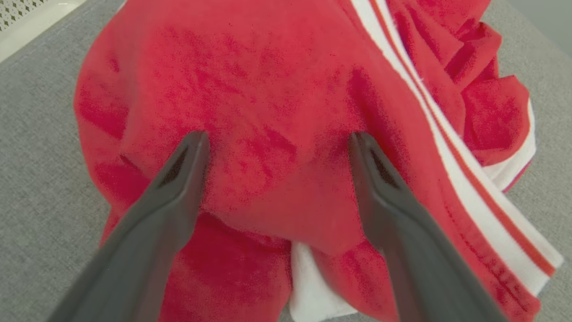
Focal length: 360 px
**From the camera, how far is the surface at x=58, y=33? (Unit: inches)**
approximately 7.2 inches

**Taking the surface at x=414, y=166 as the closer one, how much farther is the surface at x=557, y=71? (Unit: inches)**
approximately 6.8 inches

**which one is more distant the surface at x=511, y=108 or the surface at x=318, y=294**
the surface at x=511, y=108

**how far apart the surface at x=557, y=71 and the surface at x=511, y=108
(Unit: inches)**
approximately 5.8 inches

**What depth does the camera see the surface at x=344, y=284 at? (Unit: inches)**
approximately 5.5 inches

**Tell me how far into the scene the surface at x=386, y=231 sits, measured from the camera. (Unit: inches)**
approximately 3.2 inches

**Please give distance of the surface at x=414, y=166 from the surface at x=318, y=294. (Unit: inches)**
approximately 2.7 inches

